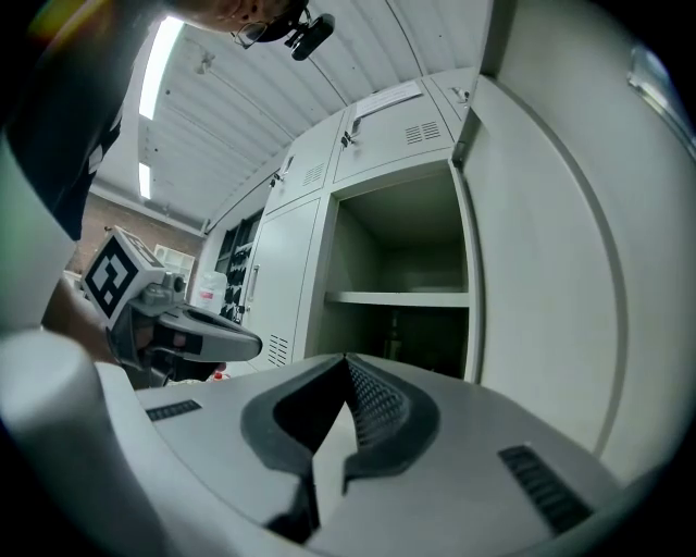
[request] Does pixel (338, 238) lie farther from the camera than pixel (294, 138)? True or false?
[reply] False.
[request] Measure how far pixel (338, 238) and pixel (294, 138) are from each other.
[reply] 1.94m.
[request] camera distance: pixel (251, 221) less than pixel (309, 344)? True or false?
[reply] False.
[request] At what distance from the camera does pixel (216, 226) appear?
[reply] 2.97m.
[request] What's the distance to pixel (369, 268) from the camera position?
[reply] 0.51m.
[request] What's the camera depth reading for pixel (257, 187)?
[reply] 1.99m.
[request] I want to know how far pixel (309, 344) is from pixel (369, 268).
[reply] 0.31m.
